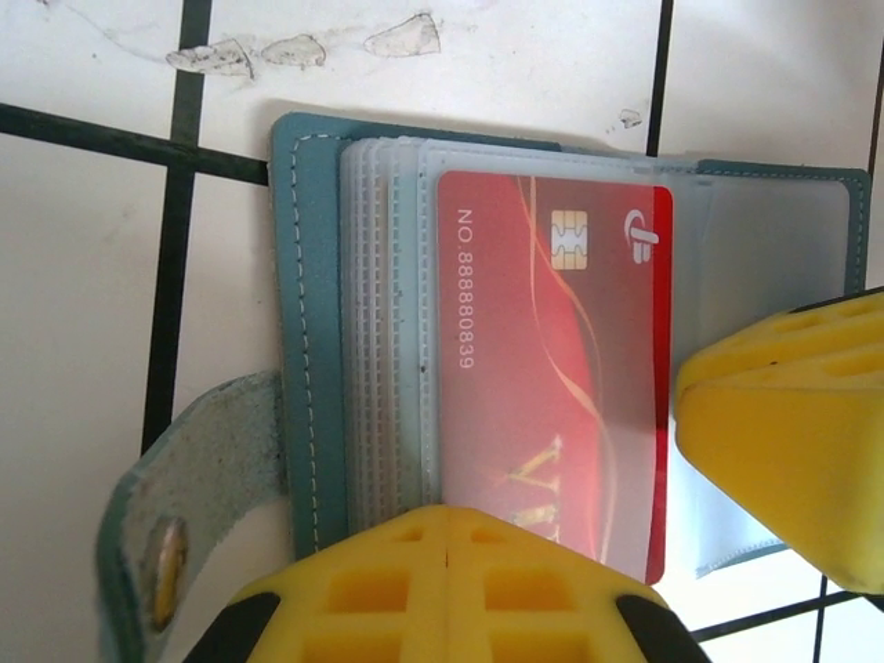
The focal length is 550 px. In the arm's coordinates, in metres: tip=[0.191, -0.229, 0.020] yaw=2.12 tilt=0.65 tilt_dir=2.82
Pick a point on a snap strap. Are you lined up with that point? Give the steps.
Snap strap: pixel (207, 456)
Spot straight below the gripper: (413, 509)
Gap right in the picture ~ -0.038 m
Gap up in the picture ~ 0.019 m
Picture right, in the arm's axes = (cos(yaw), sin(yaw)) = (cos(2.12), sin(2.12)) = (-0.522, 0.853)
Picture up, in the arm's axes = (-sin(yaw), cos(yaw)) = (-0.853, -0.522)
Move = gap right * picture right + gap up * picture up = -0.038 * (-0.522, 0.853) + 0.019 * (-0.853, -0.522) = (0.004, -0.042) m
Target = tip + move = (0.191, -0.229) + (0.004, -0.042) = (0.195, -0.271) m
Length of the move = sqrt(0.004**2 + (-0.042)**2) = 0.042 m
Lined up (within 0.02 m)? 0.042 >= 0.02, so no
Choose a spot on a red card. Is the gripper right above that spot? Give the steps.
Red card: pixel (553, 373)
Spot straight below the gripper: (413, 509)
Gap right in the picture ~ 0.023 m
Gap up in the picture ~ 0.026 m
Picture right, in the arm's axes = (cos(yaw), sin(yaw)) = (cos(2.12), sin(2.12)) = (-0.522, 0.853)
Picture up, in the arm's axes = (-sin(yaw), cos(yaw)) = (-0.853, -0.522)
Move = gap right * picture right + gap up * picture up = 0.023 * (-0.522, 0.853) + 0.026 * (-0.853, -0.522) = (-0.034, 0.006) m
Target = tip + move = (0.191, -0.229) + (-0.034, 0.006) = (0.157, -0.223) m
Length of the move = sqrt((-0.034)**2 + 0.006**2) = 0.035 m
Lined up (within 0.02 m)? 0.035 >= 0.02, so no
